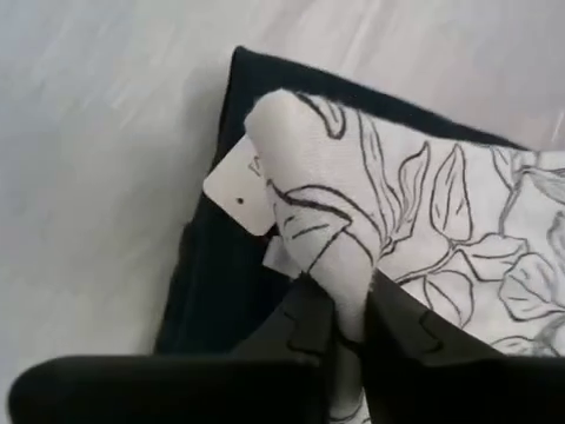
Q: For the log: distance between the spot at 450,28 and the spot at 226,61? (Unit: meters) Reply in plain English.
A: The distance of the spot at 450,28 from the spot at 226,61 is about 0.18 m.
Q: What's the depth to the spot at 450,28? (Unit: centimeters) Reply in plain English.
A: From where the picture was taken, the spot at 450,28 is about 29 cm away.
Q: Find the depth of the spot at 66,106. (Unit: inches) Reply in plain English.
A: From the lens, the spot at 66,106 is about 8 in away.
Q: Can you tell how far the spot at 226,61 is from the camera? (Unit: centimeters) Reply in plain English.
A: The range from the camera to the spot at 226,61 is 23 cm.
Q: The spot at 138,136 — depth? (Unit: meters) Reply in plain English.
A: From the viewpoint of this photo, the spot at 138,136 is 0.21 m away.
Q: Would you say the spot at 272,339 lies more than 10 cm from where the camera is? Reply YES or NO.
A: NO
